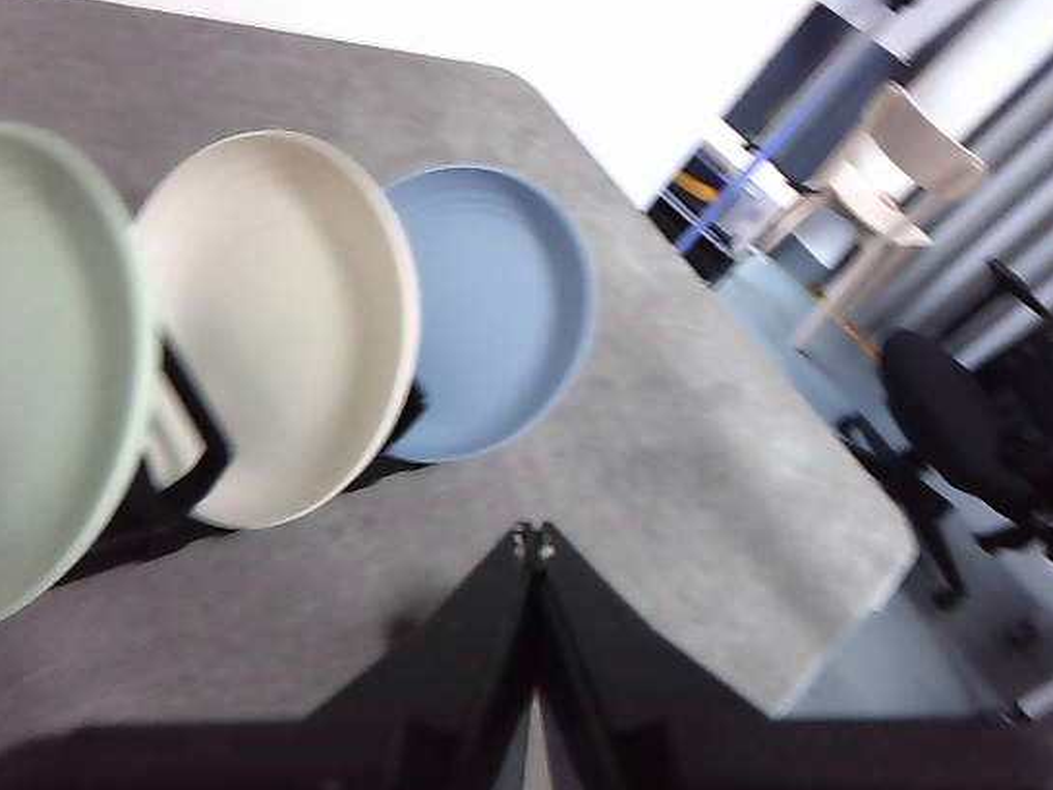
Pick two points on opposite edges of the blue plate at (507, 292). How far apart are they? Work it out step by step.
Real size ≈ 18.5 cm
Edge pixels: (490, 169), (490, 447)
Size in the image = 447 − 169 = 278 px
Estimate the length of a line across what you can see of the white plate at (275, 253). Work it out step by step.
Real size ≈ 19.2 cm
Edge pixels: (249, 134), (328, 497)
Size in the image = √((328 − 249)² + (497 − 134)²) = 371 px
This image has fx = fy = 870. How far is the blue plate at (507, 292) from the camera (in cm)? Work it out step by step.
Depth = focal length × real size ÷ size in the image = 870 × 18.5 ÷ 278 = 57.9 cm
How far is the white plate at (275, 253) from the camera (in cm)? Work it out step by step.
Depth = focal length × real size ÷ size in the image = 870 × 19.2 ÷ 371 = 45.0 cm
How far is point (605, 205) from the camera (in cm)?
103.9
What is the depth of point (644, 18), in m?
1.243
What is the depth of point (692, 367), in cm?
90.2
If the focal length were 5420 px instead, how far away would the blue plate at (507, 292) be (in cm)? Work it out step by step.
Depth = focal length × real size ÷ size in the image = 5420 × 18.5 ÷ 278 = 360.7 cm
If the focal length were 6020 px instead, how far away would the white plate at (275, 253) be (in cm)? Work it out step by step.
Depth = focal length × real size ÷ size in the image = 6020 × 19.2 ÷ 371 = 311.5 cm
